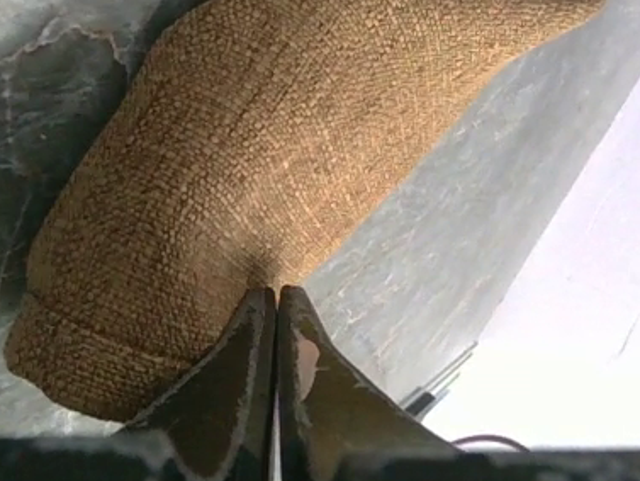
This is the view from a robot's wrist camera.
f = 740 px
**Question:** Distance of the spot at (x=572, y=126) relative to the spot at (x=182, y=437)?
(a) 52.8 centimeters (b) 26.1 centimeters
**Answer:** (a) 52.8 centimeters

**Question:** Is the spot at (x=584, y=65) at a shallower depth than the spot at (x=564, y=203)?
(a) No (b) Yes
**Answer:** (b) Yes

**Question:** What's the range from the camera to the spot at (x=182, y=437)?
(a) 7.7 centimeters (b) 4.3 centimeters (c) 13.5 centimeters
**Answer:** (a) 7.7 centimeters

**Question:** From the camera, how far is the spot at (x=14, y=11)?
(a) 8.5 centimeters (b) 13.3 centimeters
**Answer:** (a) 8.5 centimeters

